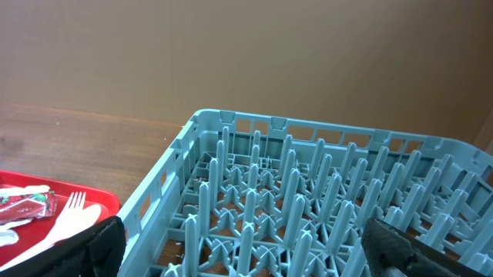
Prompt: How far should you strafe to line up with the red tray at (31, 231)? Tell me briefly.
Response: Maybe 258 mm to the left.

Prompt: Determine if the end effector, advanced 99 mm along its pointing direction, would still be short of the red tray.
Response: yes

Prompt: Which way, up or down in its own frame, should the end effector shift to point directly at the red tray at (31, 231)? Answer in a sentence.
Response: It's down.

